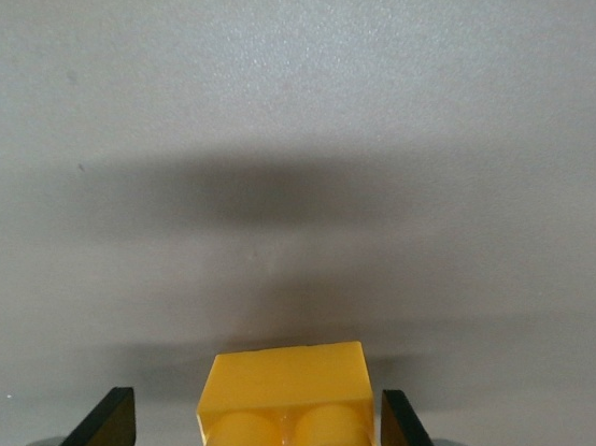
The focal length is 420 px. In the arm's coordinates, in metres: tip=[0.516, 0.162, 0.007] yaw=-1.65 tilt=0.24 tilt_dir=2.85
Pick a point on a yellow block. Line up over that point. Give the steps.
Yellow block: pixel (285, 392)
Going straight down, the gripper lands at: (260, 398)
Error right in the image: about 0.011 m
Error up in the image: about 0.012 m
Image right, in the arm's axes = (cos(yaw), sin(yaw)) = (cos(-1.65), sin(-1.65)) = (-0.079, -0.997)
Image up, in the arm's axes = (-sin(yaw), cos(yaw)) = (0.997, -0.079)
Move = error right * image right + error up * image up = 0.011 * (-0.079, -0.997) + 0.012 * (0.997, -0.079) = (0.011, -0.012) m
New position = tip + move = (0.516, 0.162) + (0.011, -0.012) = (0.527, 0.150) m
Distance to move = sqrt(0.011^2 + (-0.012)^2) = 0.016 m
Lined up to begin with (within 0.02 m)? 0.016 < 0.02, so yes
